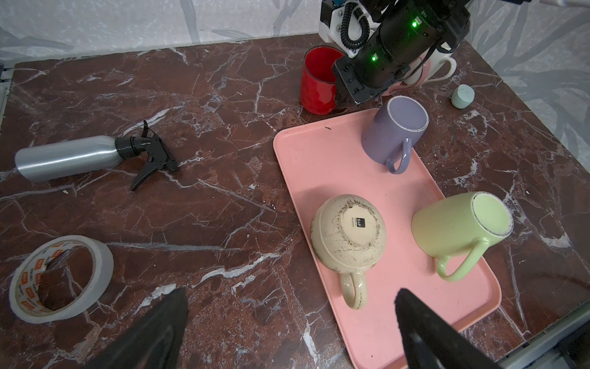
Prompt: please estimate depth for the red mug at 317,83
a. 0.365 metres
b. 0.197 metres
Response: a. 0.365 metres

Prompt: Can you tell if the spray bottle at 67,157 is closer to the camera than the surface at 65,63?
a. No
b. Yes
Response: b. Yes

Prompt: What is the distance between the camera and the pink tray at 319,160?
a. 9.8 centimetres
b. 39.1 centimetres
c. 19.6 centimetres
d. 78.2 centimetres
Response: b. 39.1 centimetres

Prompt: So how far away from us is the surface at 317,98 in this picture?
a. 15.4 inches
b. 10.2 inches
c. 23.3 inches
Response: a. 15.4 inches

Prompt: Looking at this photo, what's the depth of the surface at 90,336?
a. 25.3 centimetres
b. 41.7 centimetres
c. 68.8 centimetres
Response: a. 25.3 centimetres

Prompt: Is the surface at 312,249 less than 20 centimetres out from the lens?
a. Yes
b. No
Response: b. No

